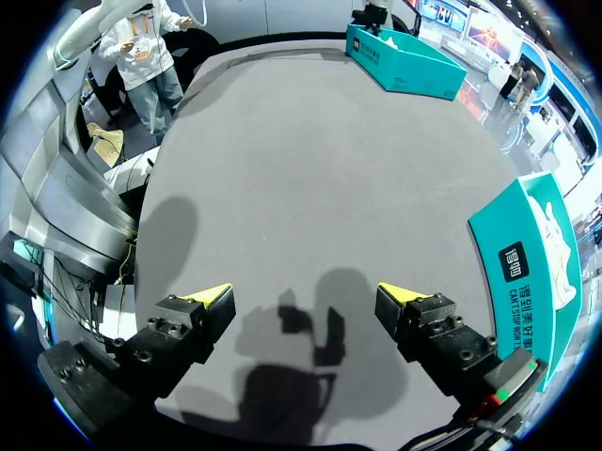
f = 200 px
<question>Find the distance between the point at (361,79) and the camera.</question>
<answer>48.1 centimeters</answer>
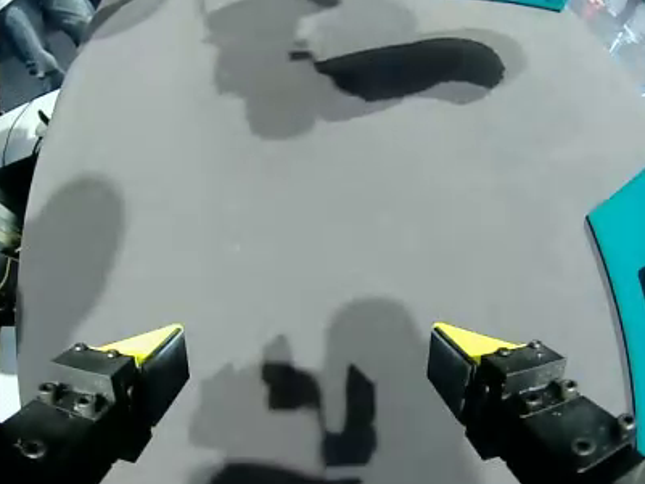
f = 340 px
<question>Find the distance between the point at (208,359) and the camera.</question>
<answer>24.3 centimeters</answer>
